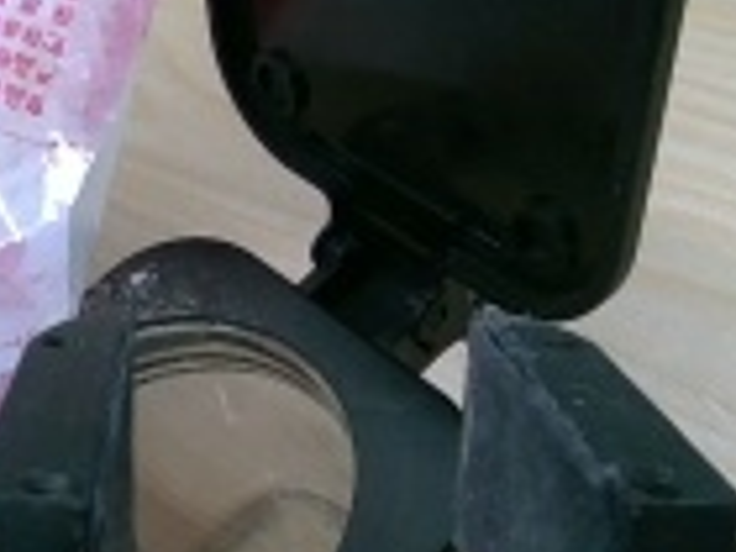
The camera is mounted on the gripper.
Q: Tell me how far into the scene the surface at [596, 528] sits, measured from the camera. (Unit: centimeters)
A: 7.7 cm
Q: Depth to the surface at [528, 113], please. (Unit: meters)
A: 0.135 m
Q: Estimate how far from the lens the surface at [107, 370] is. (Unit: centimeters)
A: 8.9 cm
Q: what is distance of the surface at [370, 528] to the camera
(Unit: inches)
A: 5.7 in
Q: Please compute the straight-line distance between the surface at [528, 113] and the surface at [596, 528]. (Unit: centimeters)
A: 6.8 cm
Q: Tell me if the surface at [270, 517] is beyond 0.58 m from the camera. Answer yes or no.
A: no
